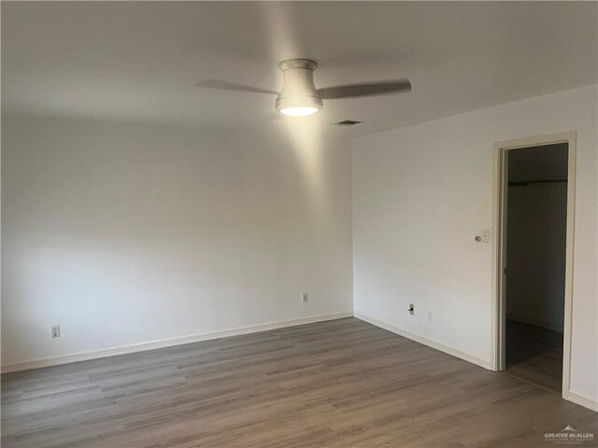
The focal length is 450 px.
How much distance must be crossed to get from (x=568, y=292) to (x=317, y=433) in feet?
6.99

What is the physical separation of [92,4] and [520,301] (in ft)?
18.3

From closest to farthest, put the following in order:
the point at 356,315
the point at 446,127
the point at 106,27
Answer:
1. the point at 106,27
2. the point at 446,127
3. the point at 356,315

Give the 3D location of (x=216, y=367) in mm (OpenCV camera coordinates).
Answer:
(-776, 1346, 4199)

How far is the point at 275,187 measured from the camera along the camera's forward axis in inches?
209

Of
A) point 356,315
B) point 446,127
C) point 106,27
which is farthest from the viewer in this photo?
point 356,315

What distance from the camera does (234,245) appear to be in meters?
5.12

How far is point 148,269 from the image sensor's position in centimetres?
471

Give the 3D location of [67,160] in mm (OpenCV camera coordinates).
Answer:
(-2224, -616, 4305)

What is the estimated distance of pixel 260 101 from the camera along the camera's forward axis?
3594mm

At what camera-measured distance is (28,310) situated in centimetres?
420

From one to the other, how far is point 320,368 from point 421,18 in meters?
3.13

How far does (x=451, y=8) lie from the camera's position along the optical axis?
6.32 feet

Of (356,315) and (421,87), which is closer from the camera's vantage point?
(421,87)

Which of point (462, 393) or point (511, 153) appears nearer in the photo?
point (462, 393)

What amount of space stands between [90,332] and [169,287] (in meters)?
0.87

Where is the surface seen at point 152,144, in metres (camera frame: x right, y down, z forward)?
(-1.52, -0.83, 4.66)

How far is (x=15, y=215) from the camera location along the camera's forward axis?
412 cm

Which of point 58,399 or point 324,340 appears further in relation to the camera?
point 324,340

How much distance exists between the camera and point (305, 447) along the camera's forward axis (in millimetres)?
2822

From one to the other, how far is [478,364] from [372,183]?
7.75ft

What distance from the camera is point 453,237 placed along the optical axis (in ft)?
14.3

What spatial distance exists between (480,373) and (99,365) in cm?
354
